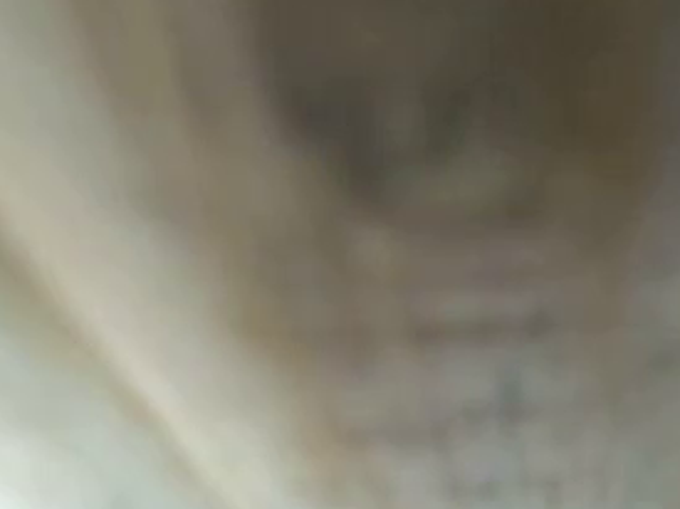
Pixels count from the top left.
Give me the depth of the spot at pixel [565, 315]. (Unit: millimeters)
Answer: 38
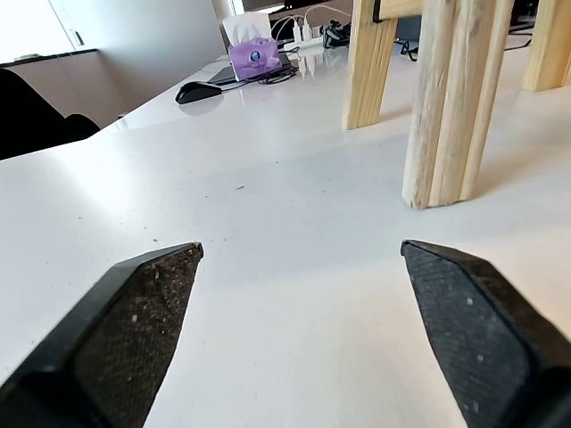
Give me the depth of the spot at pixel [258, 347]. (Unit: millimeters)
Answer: 119
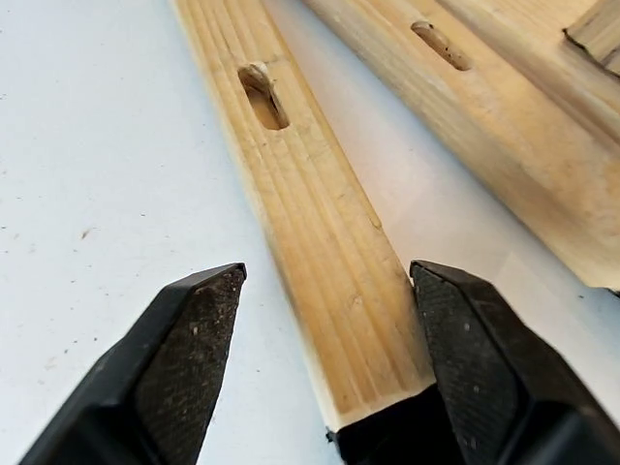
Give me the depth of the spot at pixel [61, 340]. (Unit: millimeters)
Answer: 107
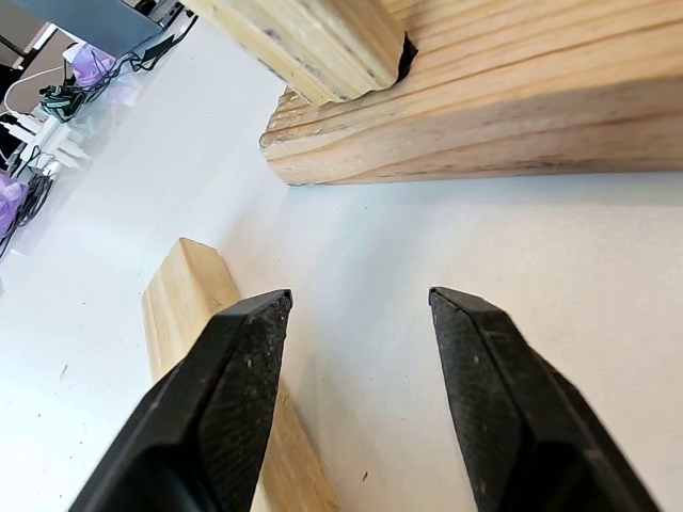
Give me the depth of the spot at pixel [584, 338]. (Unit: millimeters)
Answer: 80
